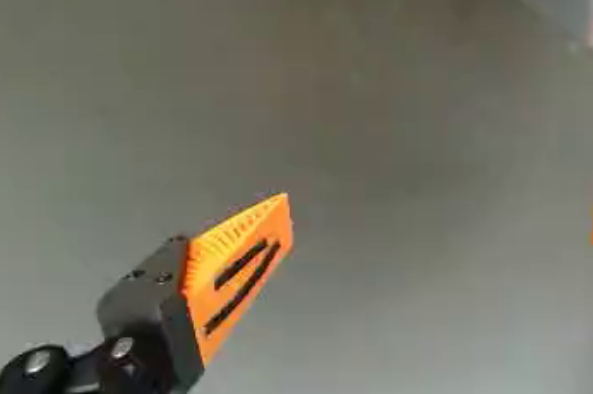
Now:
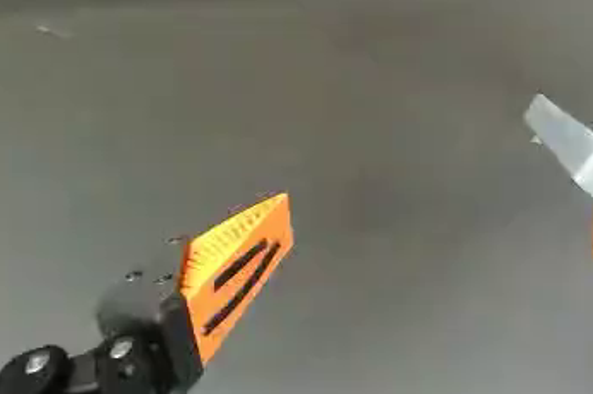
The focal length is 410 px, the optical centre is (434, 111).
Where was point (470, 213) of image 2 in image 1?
out of view
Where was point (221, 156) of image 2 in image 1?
out of view
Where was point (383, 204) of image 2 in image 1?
out of view
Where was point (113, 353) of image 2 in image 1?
on the gripper
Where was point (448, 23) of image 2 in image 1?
out of view
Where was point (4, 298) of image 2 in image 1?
out of view
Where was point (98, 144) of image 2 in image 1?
out of view
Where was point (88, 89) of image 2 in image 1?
out of view
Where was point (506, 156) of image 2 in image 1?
out of view
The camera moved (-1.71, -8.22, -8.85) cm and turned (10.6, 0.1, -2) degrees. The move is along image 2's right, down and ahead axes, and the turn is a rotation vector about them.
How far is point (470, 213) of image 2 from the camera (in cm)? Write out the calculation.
In image 1: out of view, so can't triangulate
Depth ~ 27.0 cm
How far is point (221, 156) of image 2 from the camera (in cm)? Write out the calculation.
In image 1: out of view, so can't triangulate
Depth ~ 24.1 cm
